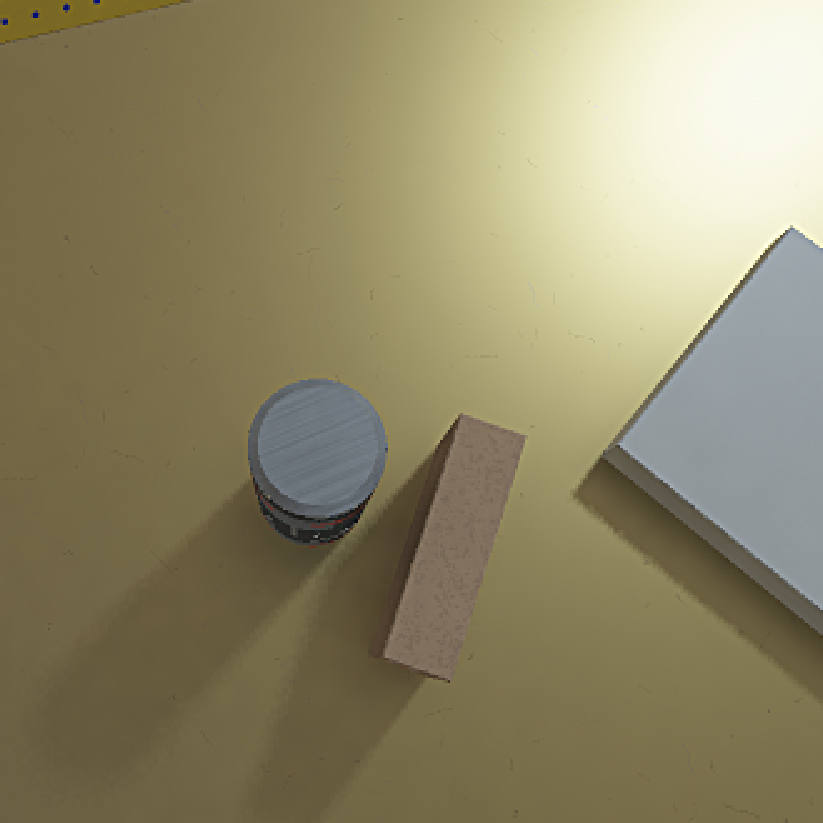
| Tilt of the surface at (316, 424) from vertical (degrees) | 90 |
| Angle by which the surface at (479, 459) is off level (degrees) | 0 |
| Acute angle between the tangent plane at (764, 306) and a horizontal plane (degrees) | 0 |
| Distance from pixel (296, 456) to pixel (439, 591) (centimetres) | 9.1 |
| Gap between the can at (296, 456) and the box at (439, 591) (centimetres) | 2.4 |
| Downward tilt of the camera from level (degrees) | 77 |
